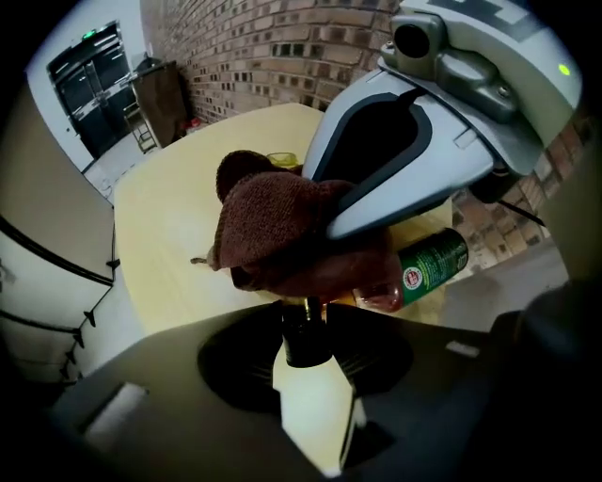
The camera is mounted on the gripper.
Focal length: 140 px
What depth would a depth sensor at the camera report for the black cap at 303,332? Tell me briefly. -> Around 7.1 centimetres.
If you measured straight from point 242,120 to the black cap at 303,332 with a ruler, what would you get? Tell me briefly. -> Somewhere around 46.2 centimetres.
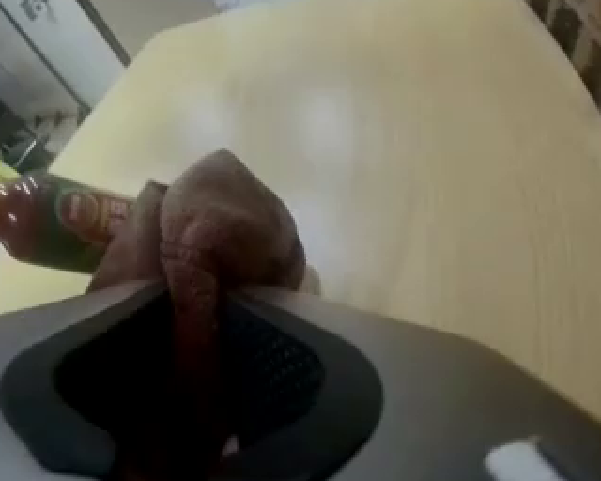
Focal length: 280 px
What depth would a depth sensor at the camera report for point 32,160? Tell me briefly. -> Around 144.3 centimetres.
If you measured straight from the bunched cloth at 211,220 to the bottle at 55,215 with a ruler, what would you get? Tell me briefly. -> Somewhere around 8.9 centimetres.
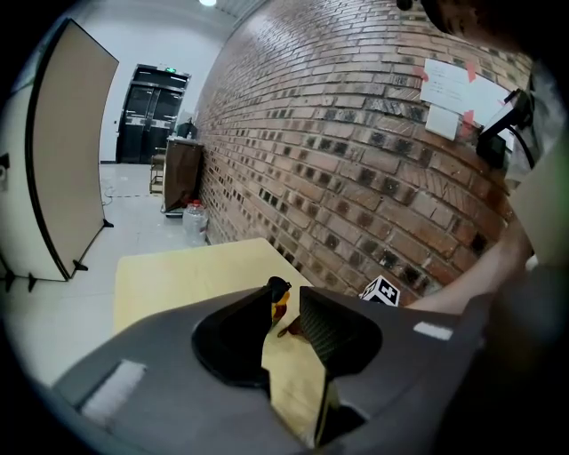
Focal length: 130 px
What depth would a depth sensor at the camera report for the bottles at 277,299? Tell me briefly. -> Around 20.0 centimetres.
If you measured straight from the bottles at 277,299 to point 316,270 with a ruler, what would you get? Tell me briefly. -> Somewhere around 33.5 centimetres.
